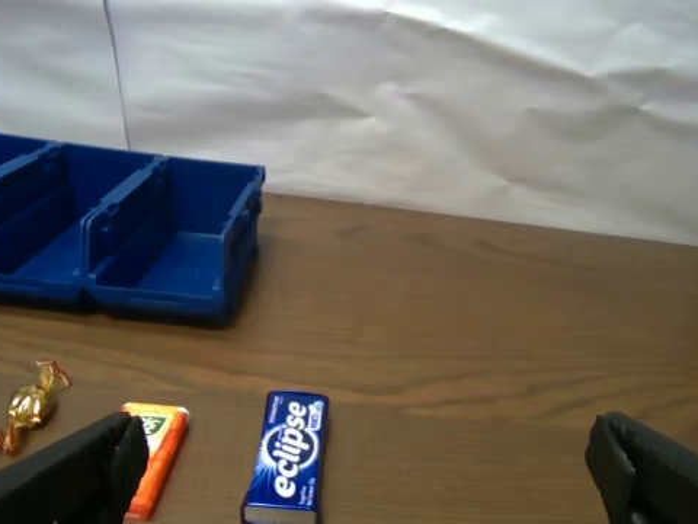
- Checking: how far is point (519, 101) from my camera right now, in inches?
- 20.6 inches from the camera.
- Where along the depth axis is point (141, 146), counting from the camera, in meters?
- The camera is 0.577 meters from point (141, 146).
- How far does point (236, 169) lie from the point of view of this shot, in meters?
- 0.466 meters from the camera.
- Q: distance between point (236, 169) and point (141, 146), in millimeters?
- 182 millimeters
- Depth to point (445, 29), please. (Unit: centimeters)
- Approximately 48.9 centimeters.
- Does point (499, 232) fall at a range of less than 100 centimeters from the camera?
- yes
